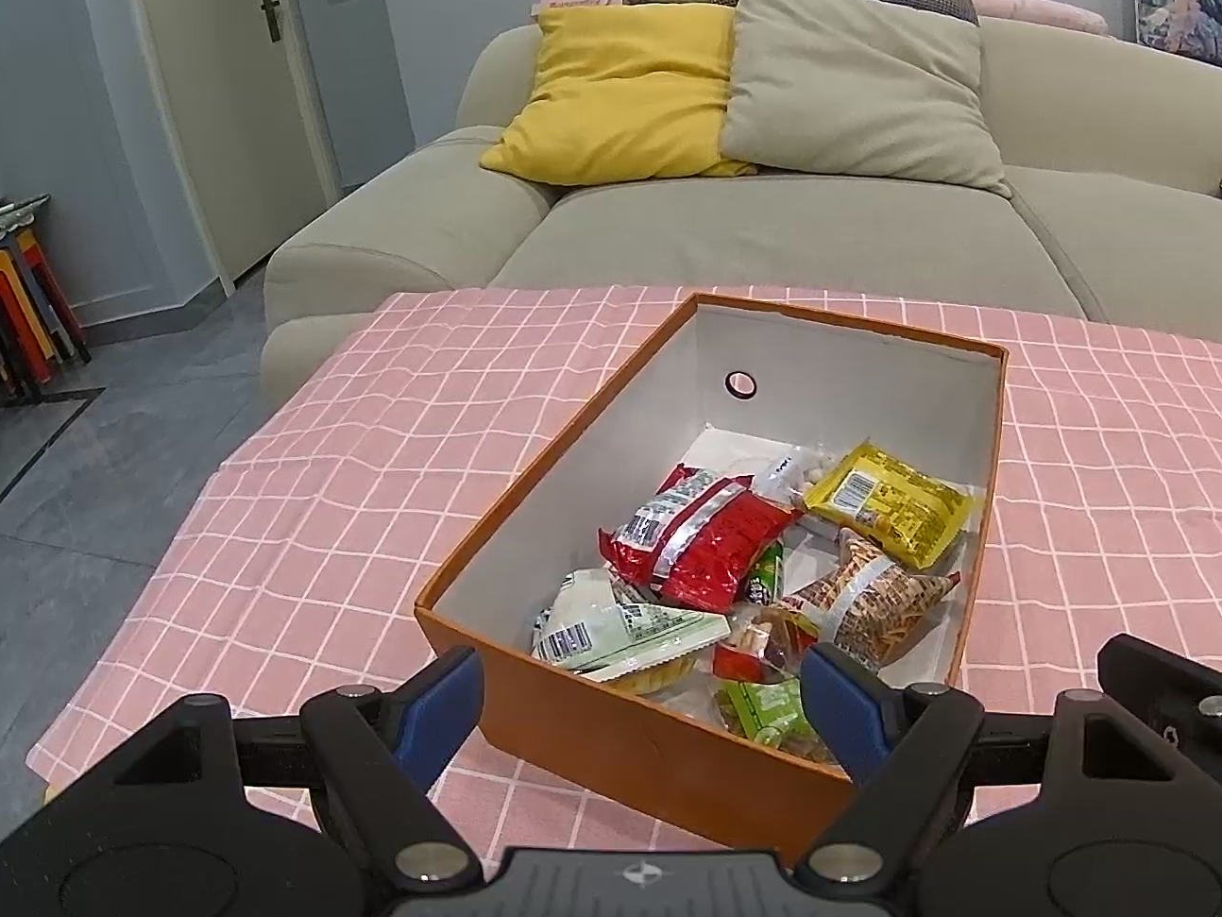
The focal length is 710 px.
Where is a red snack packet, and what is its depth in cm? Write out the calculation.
Position in the image: (692, 542)
Endpoints: (649, 502), (747, 572)
Apparent size = sqrt((747 - 649)**2 + (572 - 502)**2) = 120 px
Real size ~ 6.5 cm
Depth = focal length * real size / apparent size = 710 * 6.5 / 120 = 38.5 cm
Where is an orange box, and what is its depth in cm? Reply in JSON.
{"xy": [839, 380], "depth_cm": 43.7}
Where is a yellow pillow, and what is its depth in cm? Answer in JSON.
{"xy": [629, 86], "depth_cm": 96.0}
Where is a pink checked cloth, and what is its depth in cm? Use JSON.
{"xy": [1175, 478], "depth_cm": 41.9}
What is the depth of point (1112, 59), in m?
0.922
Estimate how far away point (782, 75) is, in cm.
88.4
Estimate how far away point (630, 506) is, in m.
0.438
